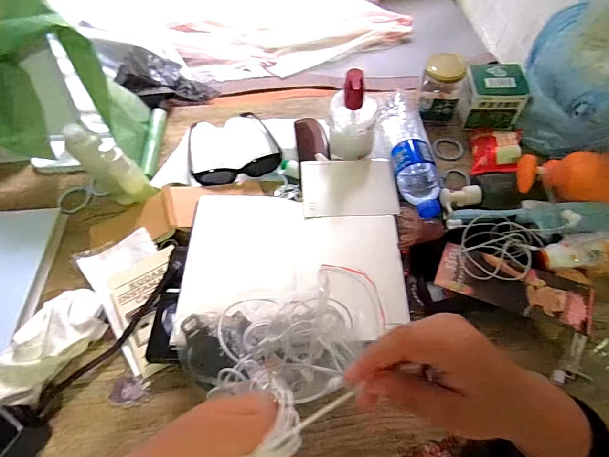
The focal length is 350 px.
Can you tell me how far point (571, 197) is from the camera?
0.465m

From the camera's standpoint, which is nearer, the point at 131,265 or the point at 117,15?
the point at 131,265

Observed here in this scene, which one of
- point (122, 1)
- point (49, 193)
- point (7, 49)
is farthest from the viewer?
point (122, 1)

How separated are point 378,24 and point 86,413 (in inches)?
43.33

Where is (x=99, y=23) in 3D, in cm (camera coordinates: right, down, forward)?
(-50.2, -50.8, 93.1)

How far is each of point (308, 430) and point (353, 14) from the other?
3.424 feet

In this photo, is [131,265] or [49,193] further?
[49,193]

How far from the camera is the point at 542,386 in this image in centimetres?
22.7

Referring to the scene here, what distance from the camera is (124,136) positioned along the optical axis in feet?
1.832

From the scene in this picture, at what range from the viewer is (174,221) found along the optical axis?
49.9cm

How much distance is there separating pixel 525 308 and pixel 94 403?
52.2cm

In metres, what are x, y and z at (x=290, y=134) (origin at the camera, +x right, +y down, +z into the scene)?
(-0.020, -0.155, 0.585)

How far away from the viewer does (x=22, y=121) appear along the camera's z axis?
513 mm

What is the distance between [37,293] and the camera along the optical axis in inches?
20.17

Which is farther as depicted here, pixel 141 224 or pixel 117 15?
pixel 117 15

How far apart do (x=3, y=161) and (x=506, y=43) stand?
1.111 metres

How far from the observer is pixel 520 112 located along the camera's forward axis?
1.824 ft

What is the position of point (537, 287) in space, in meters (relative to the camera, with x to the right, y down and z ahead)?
(0.287, 0.072, 0.405)

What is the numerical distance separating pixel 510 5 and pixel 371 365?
1.003 meters

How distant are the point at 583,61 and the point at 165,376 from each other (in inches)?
26.06

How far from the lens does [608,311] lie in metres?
0.425

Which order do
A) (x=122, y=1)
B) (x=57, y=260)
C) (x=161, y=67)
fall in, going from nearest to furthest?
(x=57, y=260), (x=161, y=67), (x=122, y=1)

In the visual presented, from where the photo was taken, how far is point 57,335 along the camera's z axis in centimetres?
43.0
